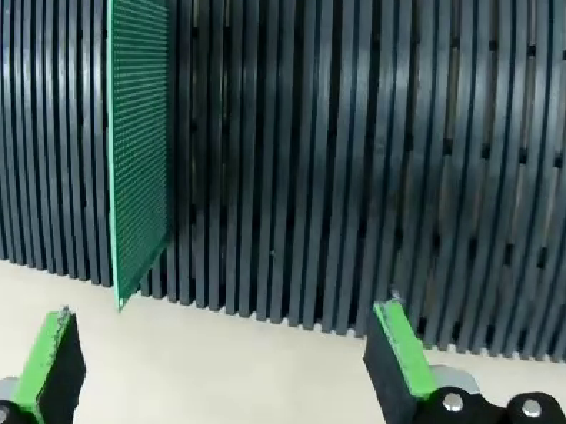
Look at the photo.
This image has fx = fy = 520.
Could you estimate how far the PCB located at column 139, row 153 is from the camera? Depth: 19.6 centimetres.
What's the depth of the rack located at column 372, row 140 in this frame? 21.3 centimetres.
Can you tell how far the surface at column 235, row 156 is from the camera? Its depth is about 22.8 centimetres.
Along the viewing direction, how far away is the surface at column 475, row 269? I'd estimate 21.3 centimetres.
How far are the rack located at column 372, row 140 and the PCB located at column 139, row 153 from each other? approx 9.6 centimetres
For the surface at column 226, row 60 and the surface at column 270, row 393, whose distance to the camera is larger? The surface at column 270, row 393 is deeper.
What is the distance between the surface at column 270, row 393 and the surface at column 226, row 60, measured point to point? The distance is about 17.4 centimetres.
